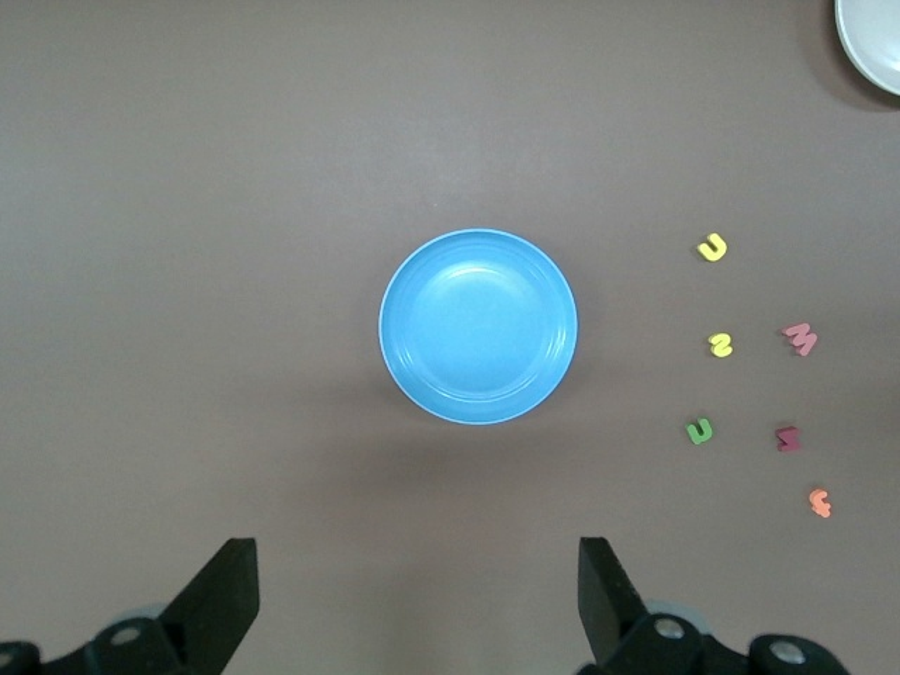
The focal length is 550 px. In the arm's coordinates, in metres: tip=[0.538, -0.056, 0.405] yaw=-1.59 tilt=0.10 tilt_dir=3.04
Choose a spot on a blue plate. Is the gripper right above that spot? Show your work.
Blue plate: at (480, 319)
Where the gripper would land: (447, 330)
Error right in the image ≈ 0.034 m
Error up in the image ≈ 0.010 m
Image right, in the arm's axes = (cos(yaw), sin(yaw)) = (cos(-1.59), sin(-1.59)) = (-0.019, -1.000)
Image up, in the arm's axes = (-sin(yaw), cos(yaw)) = (1.000, -0.019)
Move = error right × image right + error up × image up = 0.034 × (-0.019, -1.000) + 0.010 × (1.000, -0.019) = (0.009, -0.034) m
Goal = tip + move = (0.538, -0.056) + (0.009, -0.034) = (0.547, -0.090) m
Distance to move = √(0.009² + (-0.034)²) = 0.035 m
Lined up (within 0.02 m)? 0.035 ≥ 0.02, so no
